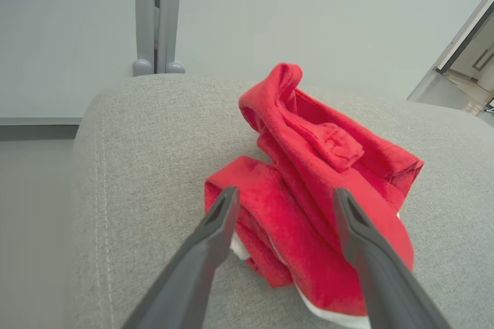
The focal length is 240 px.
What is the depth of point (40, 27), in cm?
40.3
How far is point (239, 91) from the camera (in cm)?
32.0
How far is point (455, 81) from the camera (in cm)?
348.1
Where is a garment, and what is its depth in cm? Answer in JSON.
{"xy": [328, 154], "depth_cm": 13.3}
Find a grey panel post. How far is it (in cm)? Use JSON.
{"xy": [143, 64], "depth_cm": 51.7}
